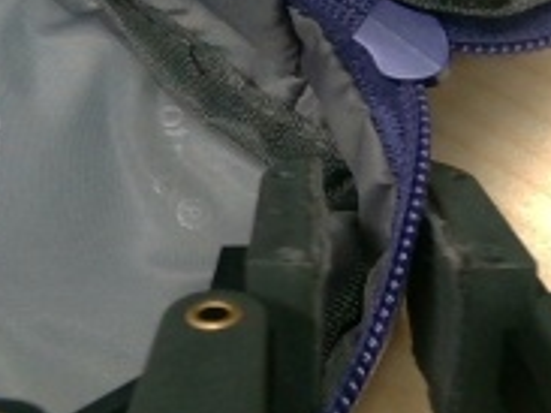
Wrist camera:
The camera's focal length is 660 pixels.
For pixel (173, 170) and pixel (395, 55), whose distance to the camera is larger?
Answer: pixel (173, 170)
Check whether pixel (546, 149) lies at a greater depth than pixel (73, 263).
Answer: Yes
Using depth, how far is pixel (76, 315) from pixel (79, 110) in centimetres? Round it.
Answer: 4
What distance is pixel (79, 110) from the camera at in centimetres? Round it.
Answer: 11
